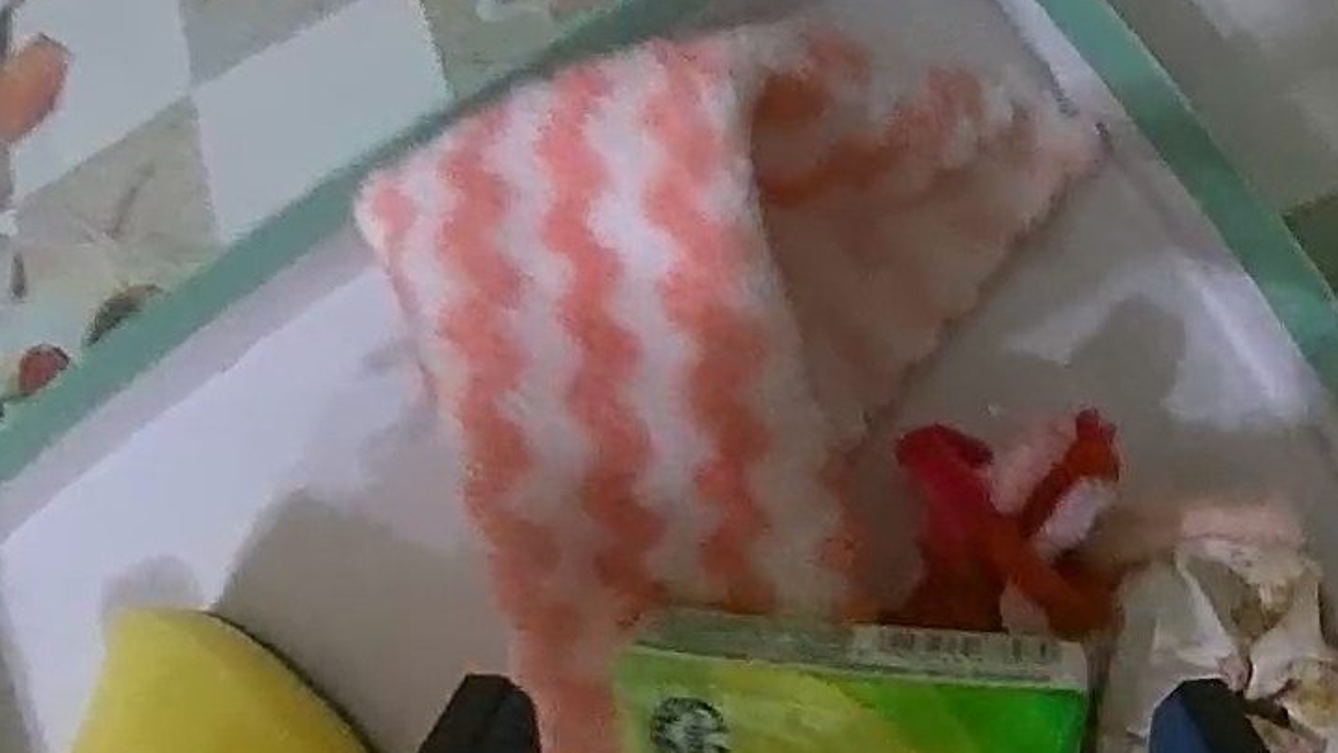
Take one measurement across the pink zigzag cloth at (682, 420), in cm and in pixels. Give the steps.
Actual size ≈ 8.3 cm
Endpoints: (380, 259), (849, 509)
Size in pixels = √((849 − 380)² + (509 − 259)²) = 531 px
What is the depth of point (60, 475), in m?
0.214
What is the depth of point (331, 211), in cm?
20.6
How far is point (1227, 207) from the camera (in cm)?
19.3
